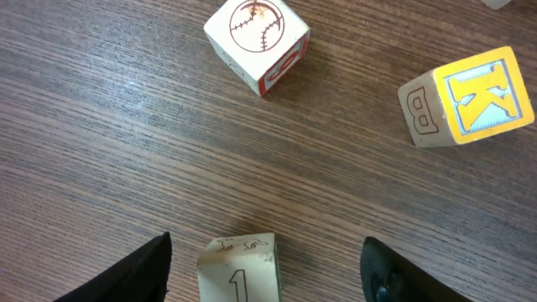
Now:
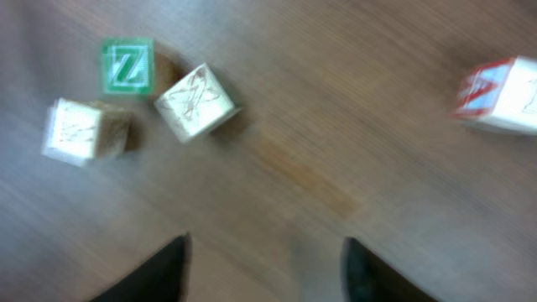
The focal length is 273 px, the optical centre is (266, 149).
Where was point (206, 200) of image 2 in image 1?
out of view
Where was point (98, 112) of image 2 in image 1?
out of view
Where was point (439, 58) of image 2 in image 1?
[204, 224]
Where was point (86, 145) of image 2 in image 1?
out of view
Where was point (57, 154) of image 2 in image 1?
out of view
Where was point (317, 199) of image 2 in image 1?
out of view
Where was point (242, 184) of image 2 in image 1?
out of view
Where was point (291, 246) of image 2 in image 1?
out of view
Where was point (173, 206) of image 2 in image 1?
out of view
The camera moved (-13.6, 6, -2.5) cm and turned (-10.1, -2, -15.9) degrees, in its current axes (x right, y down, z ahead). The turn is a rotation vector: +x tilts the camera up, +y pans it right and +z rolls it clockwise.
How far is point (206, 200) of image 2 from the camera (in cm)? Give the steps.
Match in image 1: out of view, so can't triangulate
Estimated depth ≈ 18.9 cm
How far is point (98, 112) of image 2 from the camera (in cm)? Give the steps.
Match in image 1: out of view, so can't triangulate
Estimated depth ≈ 15.5 cm
